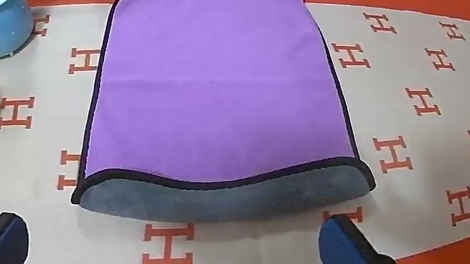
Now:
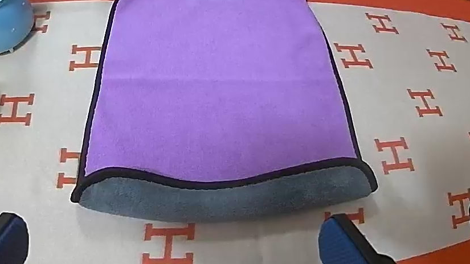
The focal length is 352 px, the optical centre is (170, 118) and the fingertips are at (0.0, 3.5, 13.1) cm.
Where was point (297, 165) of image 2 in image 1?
[295, 164]
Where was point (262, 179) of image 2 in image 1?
[261, 179]
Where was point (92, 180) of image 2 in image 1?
[91, 181]
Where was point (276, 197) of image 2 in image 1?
[274, 196]
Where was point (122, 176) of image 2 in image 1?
[122, 177]
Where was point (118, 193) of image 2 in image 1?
[118, 194]
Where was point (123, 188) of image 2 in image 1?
[123, 189]
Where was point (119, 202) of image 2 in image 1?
[118, 203]
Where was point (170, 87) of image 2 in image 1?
[168, 88]
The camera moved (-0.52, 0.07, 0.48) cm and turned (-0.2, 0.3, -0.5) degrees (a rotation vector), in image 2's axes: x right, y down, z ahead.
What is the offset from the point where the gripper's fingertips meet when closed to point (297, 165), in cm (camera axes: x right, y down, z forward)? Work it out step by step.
Same point in image 1: (295, 164)
Lens distortion: small
With the camera's turn undone = (295, 164) rotated by (0.2, -0.3, 0.5) degrees = (292, 164)
Shift in x = 292 − 297 = -5 px, too small to triangulate
Estimated depth ≈ 31.2 cm
Right of the camera ≈ 11.9 cm
Down from the camera ≈ 4.4 cm
From the fingertips = (right, down, depth) − fingertips = (11.9, 4.4, 31.2) − (0.0, 3.5, 13.1) = (11.9, 0.9, 18.1) cm
Between the fingers? no
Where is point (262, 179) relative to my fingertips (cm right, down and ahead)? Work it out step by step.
Same point in image 1: (261, 179)
Lens distortion: small
With the camera's turn undone = (261, 179) rotated by (0.2, -0.3, 0.5) degrees = (258, 178)
Shift in x = 258 − 262 = -4 px, too small to triangulate
Estimated depth ≈ 31.5 cm
Right of the camera ≈ 8.6 cm
Down from the camera ≈ 5.7 cm
From the fingertips = (right, down, depth) − fingertips = (8.6, 5.7, 31.5) − (0.0, 3.5, 13.1) = (8.6, 2.2, 18.4) cm
Between the fingers? no
